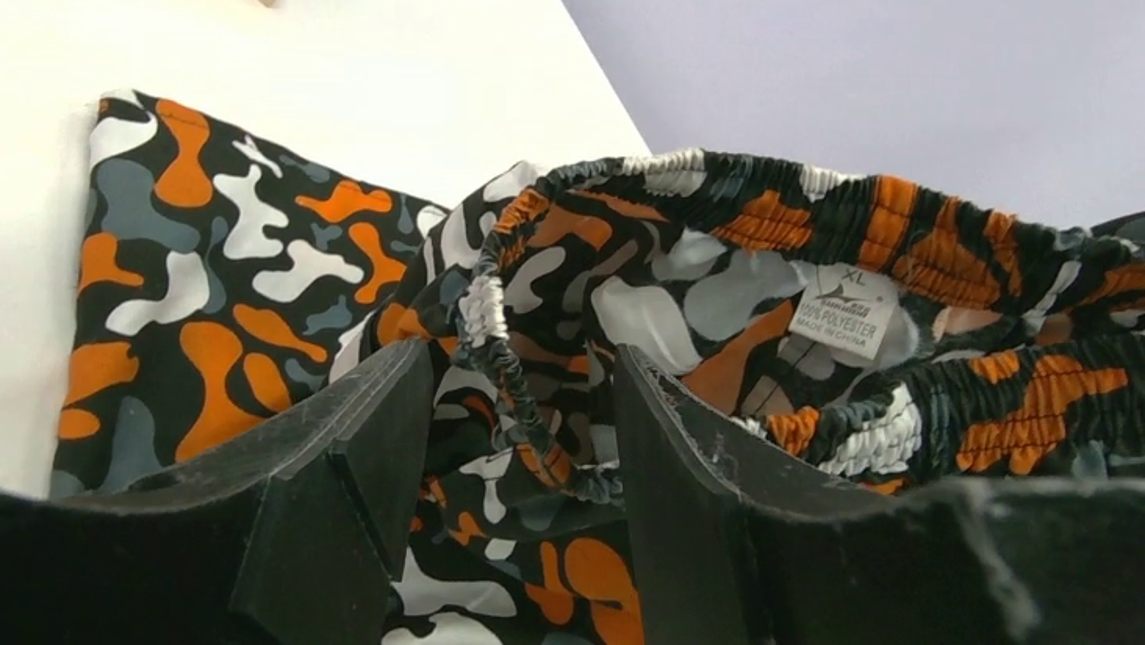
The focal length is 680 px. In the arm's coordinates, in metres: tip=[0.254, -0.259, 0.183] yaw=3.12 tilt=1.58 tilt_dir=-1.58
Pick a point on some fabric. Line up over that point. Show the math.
Fabric: pixel (266, 265)
Spot straight below the gripper: (187, 541)
Error right in the image ~ -0.008 m (measured parallel to the ground, though from here the point appears right of the landing spot)
Error up in the image ~ 0.127 m
Image right, in the arm's axes = (cos(yaw), sin(yaw)) = (cos(3.12), sin(3.12)) = (-1.000, 0.022)
Image up, in the arm's axes = (-sin(yaw), cos(yaw)) = (-0.022, -1.000)
Move = error right * image right + error up * image up = -0.008 * (-1.000, 0.022) + 0.127 * (-0.022, -1.000) = (0.005, -0.127) m
New position = tip + move = (0.254, -0.259) + (0.005, -0.127) = (0.259, -0.386) m
Distance to move = sqrt(0.005**2 + (-0.127)**2) = 0.127 m
Lined up before moving (within 0.02 m)? 0.127 >= 0.02, so no
